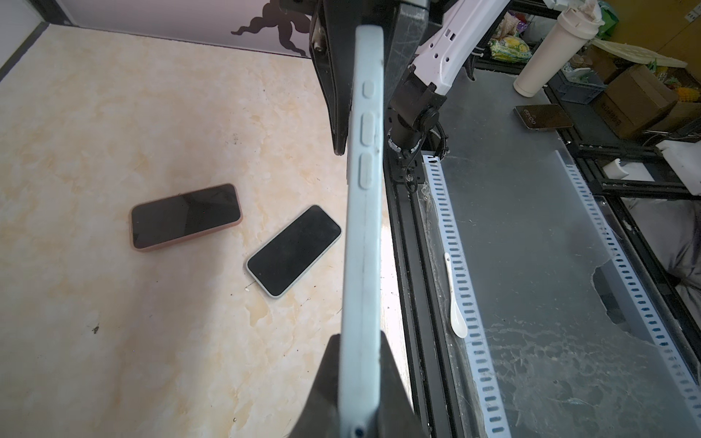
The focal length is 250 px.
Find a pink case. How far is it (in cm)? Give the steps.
Location: (186, 216)
Edges: (178, 194), (189, 239)
Apparent size = √((189 − 178)² + (239 − 194)²) = 46 px
True size ≈ 7.5 cm
Distance = focal length × true size / apparent size = 250 × 7.5 / 46 = 40.8 cm
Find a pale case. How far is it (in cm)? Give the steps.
Location: (294, 250)
Edges: (258, 284), (330, 216)
Apparent size = √((330 − 258)² + (284 − 216)²) = 99 px
True size ≈ 14.9 cm
Distance = focal length × true size / apparent size = 250 × 14.9 / 99 = 37.6 cm
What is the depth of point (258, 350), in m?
0.330
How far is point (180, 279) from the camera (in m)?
0.351
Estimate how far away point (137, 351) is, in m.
0.308
